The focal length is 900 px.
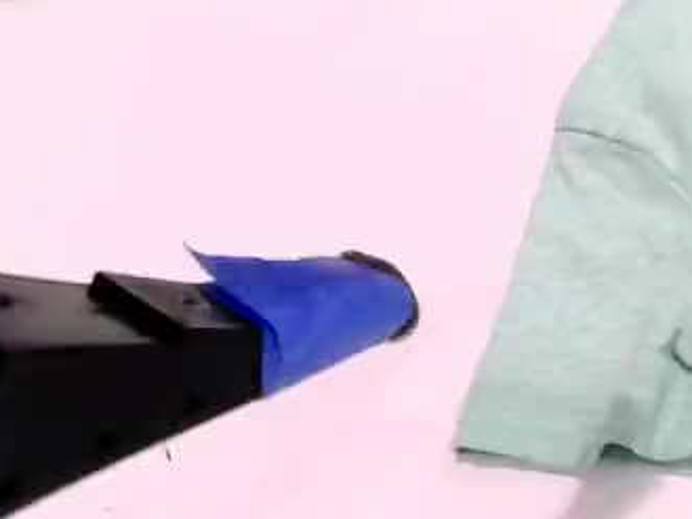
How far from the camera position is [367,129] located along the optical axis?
0.893 ft

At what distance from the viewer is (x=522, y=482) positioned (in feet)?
0.602

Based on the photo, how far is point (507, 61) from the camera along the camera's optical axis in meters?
0.241

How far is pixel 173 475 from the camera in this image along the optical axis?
10.46 inches

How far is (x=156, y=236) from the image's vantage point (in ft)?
1.083

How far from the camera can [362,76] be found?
0.936ft

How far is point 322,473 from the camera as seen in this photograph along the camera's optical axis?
8.92 inches

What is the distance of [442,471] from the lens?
20.0cm

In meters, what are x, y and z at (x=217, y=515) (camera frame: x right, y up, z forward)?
(-0.034, -0.076, 0.246)

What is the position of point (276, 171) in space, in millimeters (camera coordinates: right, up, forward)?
(-21, 30, 297)

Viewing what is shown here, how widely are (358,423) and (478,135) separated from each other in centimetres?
8.7

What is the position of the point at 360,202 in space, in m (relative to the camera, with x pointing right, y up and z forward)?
(0.005, 0.017, 0.260)

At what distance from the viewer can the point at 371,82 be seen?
0.922ft

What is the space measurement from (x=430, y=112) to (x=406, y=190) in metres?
0.026
